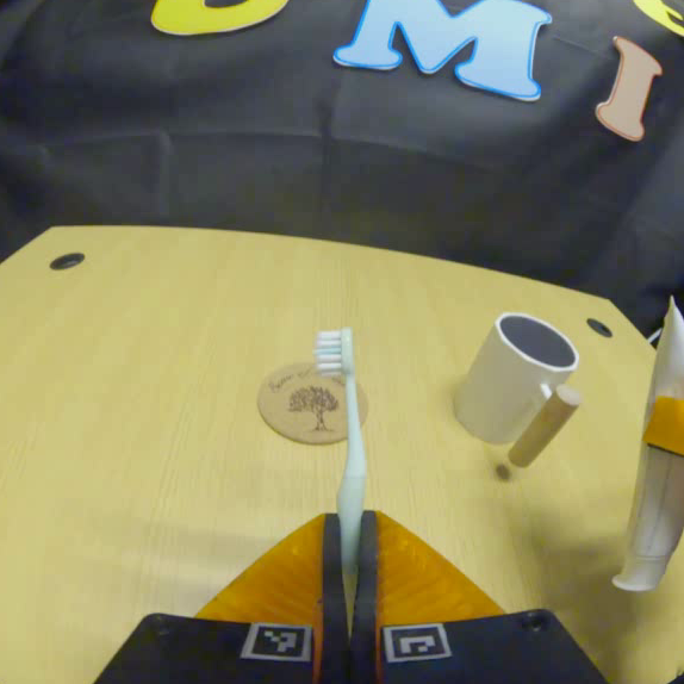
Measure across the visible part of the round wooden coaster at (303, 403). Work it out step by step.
True size ≈ 7.7 cm
Edge pixels: (257, 403), (343, 403)
Size in the image = 343 − 257 = 86 px
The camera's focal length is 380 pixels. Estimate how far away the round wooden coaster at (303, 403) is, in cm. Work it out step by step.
Distance = focal length × true size ÷ size in the image = 380 × 7.7 ÷ 86 = 34.0 cm
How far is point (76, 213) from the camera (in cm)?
69.0
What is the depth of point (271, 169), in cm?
67.3
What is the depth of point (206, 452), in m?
0.274
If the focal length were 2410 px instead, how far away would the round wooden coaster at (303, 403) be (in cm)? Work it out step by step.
Distance = focal length × true size ÷ size in the image = 2410 × 7.7 ÷ 86 = 215.8 cm
